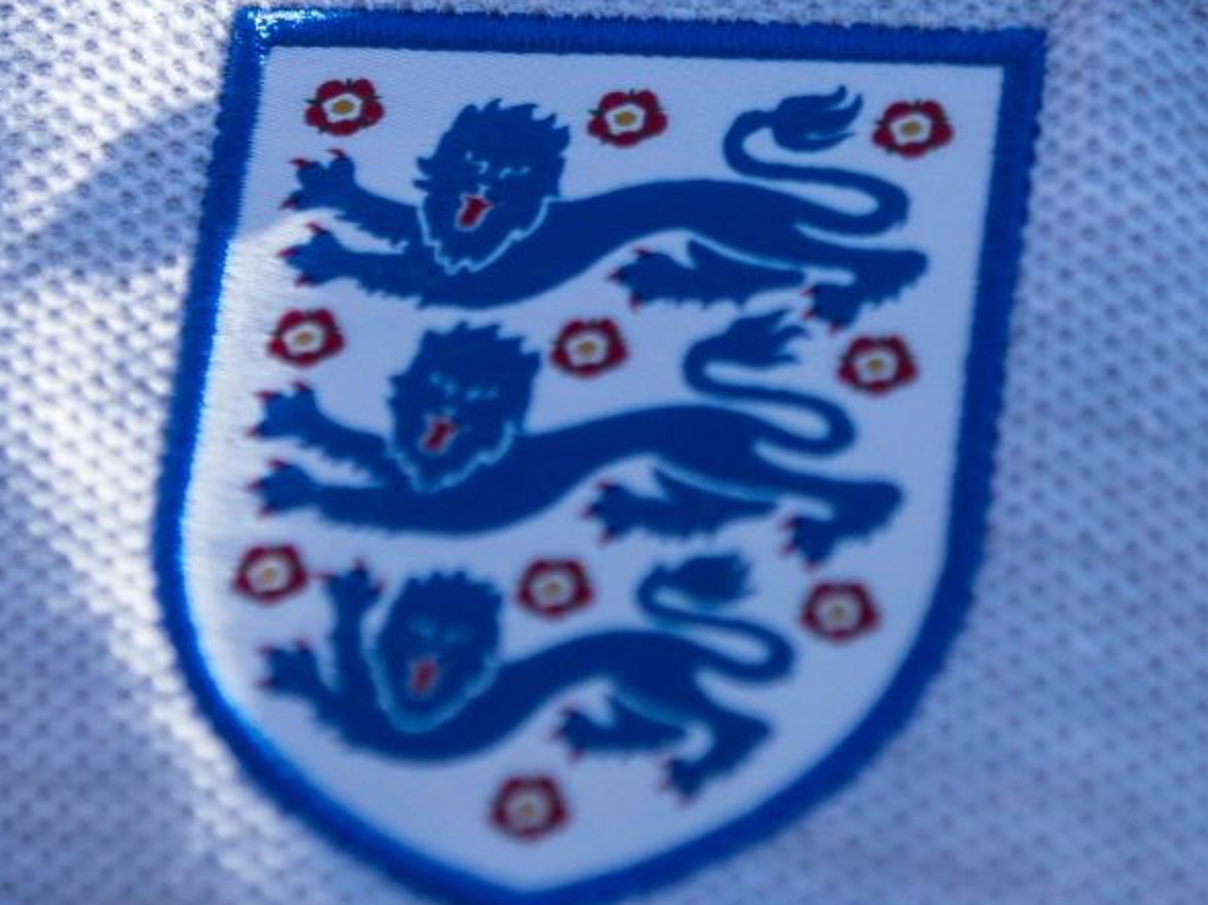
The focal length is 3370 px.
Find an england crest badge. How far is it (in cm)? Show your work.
Location: (588, 422)
Opposite edges: (324, 828), (840, 29)
Span in the image = √((840 − 324)² + (828 − 29)²) = 951 px
True span ≈ 7.3 cm
Distance = focal length × true span ÷ span in the image = 3370 × 7.3 ÷ 951 = 25.9 cm
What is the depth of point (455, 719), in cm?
25.1
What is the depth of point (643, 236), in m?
0.27
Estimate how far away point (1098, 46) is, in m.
0.27
